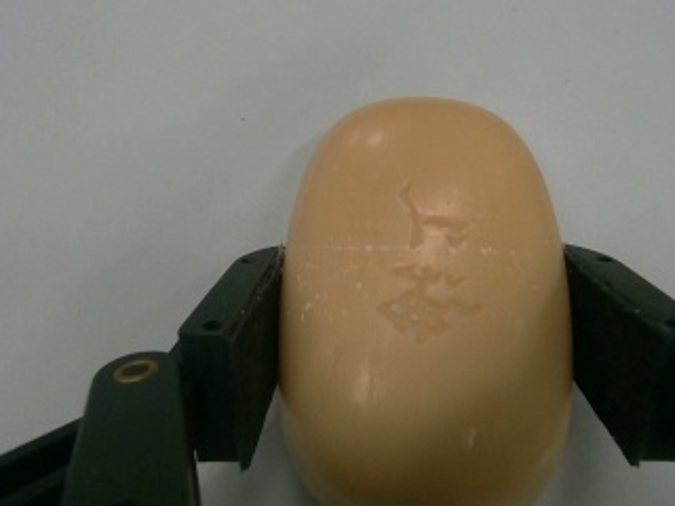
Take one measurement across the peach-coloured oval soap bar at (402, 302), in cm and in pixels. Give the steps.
True size ≈ 5.0 cm
Opposite edges: (283, 302), (568, 302)
Size in pixels = 568 - 283 = 285 px
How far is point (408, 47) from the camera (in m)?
0.14
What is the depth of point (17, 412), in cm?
10.0
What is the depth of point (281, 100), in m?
0.13
